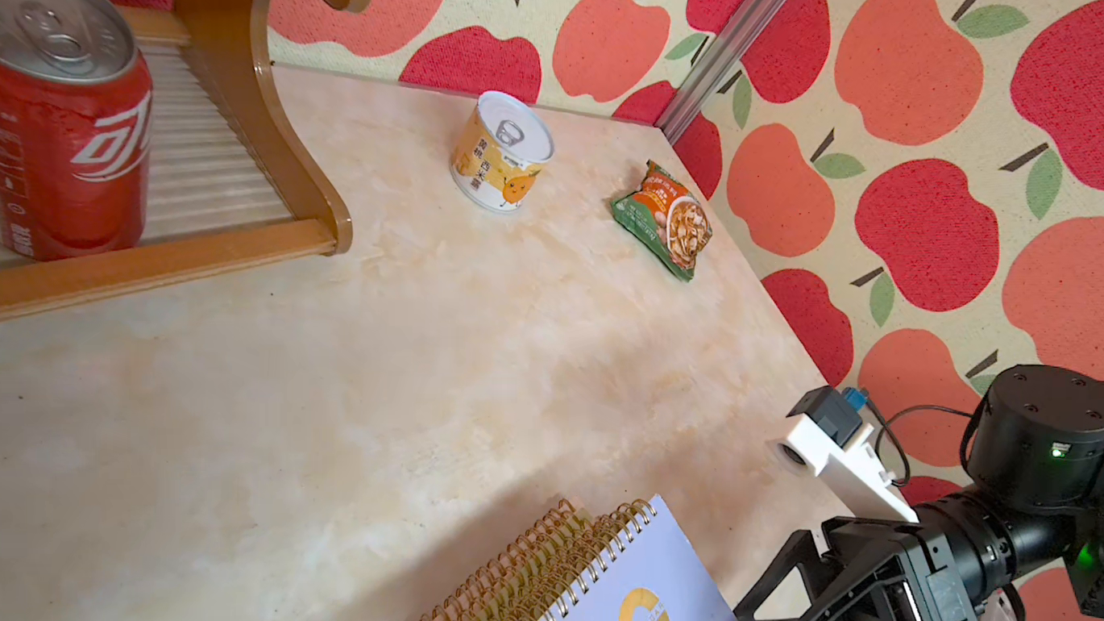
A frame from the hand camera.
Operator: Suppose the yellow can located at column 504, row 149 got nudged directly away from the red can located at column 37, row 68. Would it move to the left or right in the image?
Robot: right
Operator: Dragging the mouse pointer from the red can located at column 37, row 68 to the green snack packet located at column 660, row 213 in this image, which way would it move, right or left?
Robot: right
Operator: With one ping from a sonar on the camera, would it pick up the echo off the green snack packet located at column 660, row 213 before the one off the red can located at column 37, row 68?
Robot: no
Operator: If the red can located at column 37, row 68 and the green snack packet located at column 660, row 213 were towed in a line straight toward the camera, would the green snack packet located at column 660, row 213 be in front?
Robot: no
